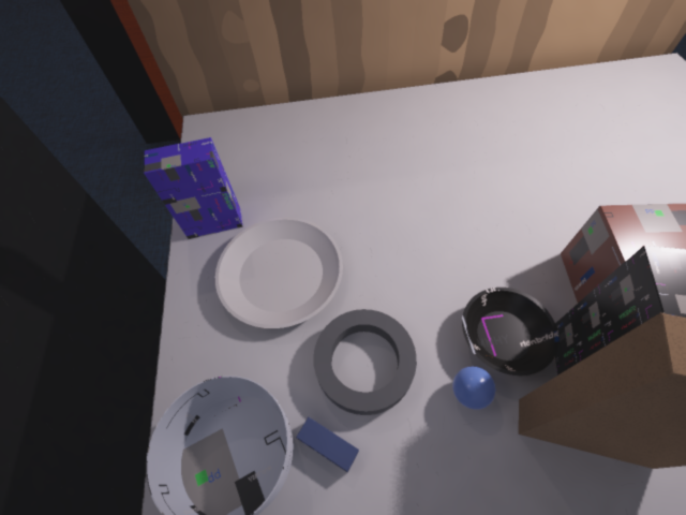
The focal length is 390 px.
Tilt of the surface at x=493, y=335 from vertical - 90 degrees
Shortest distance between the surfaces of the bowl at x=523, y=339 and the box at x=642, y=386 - 18 mm
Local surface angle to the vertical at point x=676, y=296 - 90 degrees
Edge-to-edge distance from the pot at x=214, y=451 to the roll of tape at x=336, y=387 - 46 mm
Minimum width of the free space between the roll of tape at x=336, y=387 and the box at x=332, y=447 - 26 mm
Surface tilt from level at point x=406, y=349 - 0 degrees
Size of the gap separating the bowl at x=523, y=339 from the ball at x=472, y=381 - 7 mm
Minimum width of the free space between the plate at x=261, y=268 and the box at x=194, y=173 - 19 mm
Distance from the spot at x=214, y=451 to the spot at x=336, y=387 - 141 mm
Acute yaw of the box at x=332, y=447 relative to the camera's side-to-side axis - 31 degrees
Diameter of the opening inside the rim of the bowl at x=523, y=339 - 96 mm
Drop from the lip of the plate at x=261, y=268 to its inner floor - 15 mm
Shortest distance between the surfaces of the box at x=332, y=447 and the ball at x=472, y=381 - 114 mm
